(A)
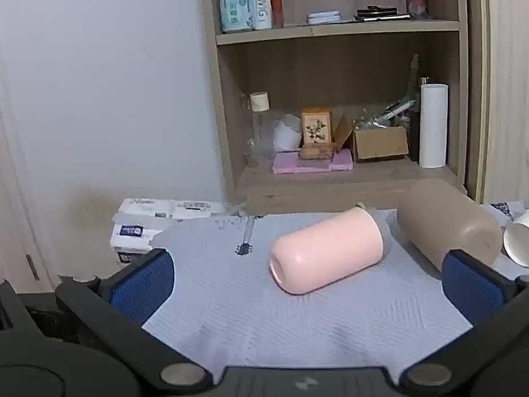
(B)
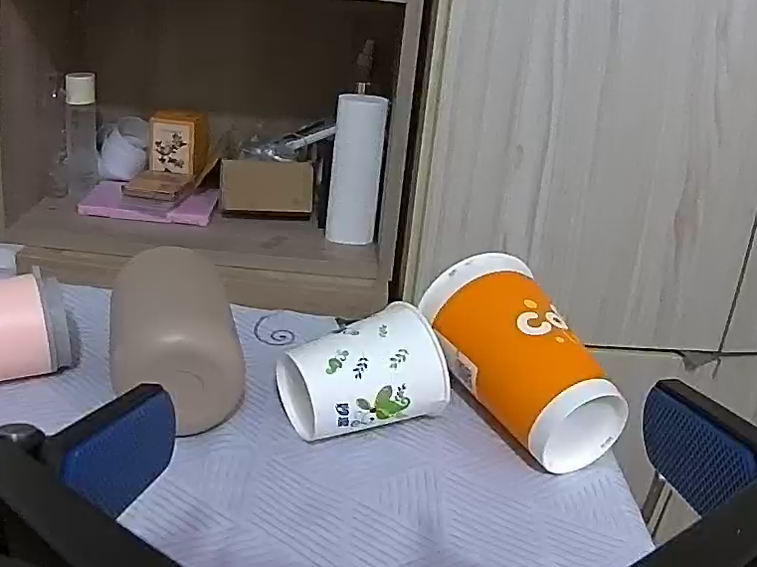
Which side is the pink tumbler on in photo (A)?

right

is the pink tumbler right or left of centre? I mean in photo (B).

left

